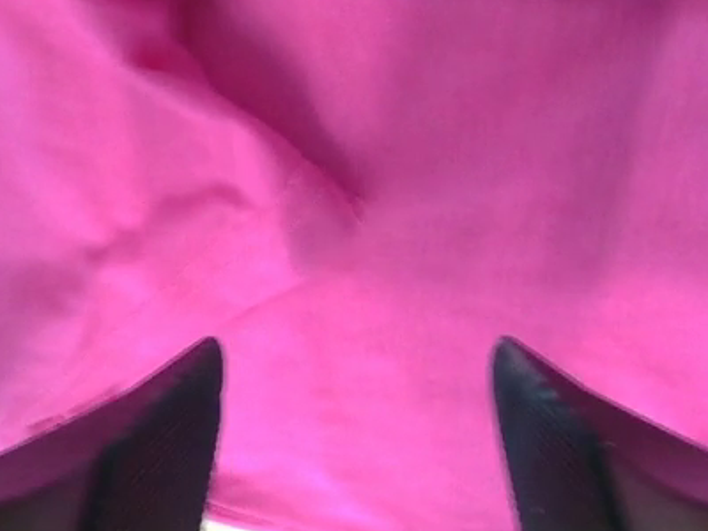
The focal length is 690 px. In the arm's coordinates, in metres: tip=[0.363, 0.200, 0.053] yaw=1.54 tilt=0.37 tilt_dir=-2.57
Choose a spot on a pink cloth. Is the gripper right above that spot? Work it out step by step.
Pink cloth: pixel (354, 108)
Where the gripper would land: (389, 263)
Gap right in the picture ≈ -0.008 m
Gap up in the picture ≈ 0.041 m
Picture right, in the arm's axes = (cos(yaw), sin(yaw)) = (cos(1.54), sin(1.54)) = (0.031, 1.000)
Picture up, in the arm's axes = (-sin(yaw), cos(yaw)) = (-1.000, 0.031)
Move = gap right × picture right + gap up × picture up = -0.008 × (0.031, 1.000) + 0.041 × (-1.000, 0.031) = (-0.041, -0.007) m
Goal = tip + move = (0.363, 0.200) + (-0.041, -0.007) = (0.322, 0.193) m
Distance to move = √((-0.041)² + (-0.007)²) = 0.042 m
Lined up (within 0.02 m)? 0.042 ≥ 0.02, so no
